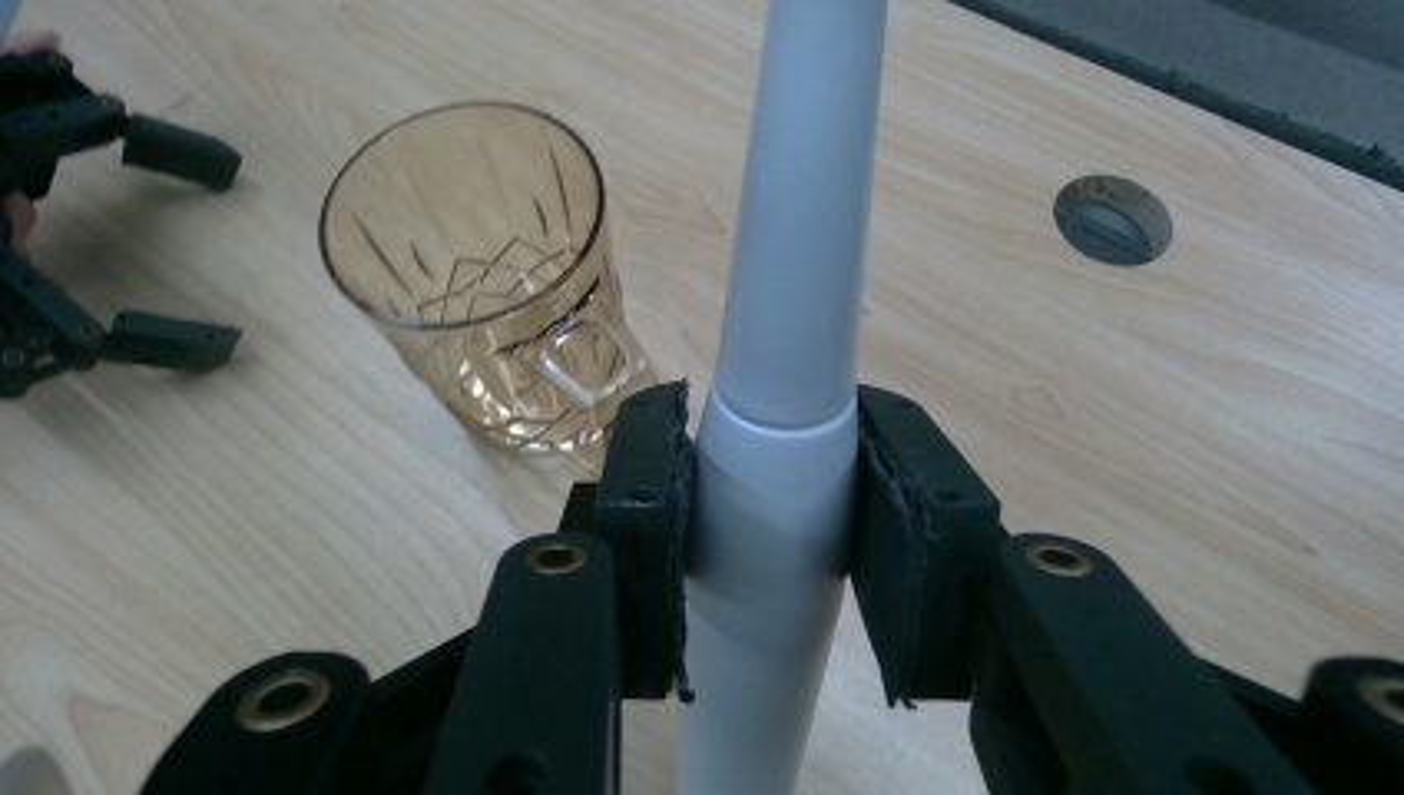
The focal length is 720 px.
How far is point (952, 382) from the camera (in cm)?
27.9
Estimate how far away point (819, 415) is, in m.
0.084
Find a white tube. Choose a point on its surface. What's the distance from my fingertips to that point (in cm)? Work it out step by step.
Where the fingertips would meet: pixel (757, 438), depth ≈ 11.2 cm
White tube: pixel (796, 250), depth ≈ 7.6 cm
Forward = object depth - fingertip depth = 7.6 - 11.2 = -3.6 cm
Right of the fingertips ≈ 0.1 cm
Down from the fingertips ≈ -2.2 cm
Distance = √(forward² + right² + down²) = √((-3.6)² + 0.1² + (-2.2)²) = 4.2 cm
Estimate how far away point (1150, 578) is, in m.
0.246
